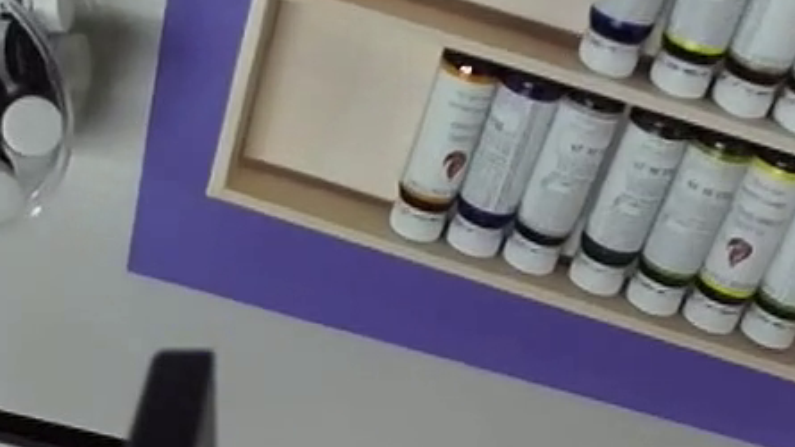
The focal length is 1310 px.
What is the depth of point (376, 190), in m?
0.535
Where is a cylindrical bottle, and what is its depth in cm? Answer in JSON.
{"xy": [460, 97], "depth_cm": 49.2}
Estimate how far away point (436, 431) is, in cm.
60.3
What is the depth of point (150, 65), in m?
0.535
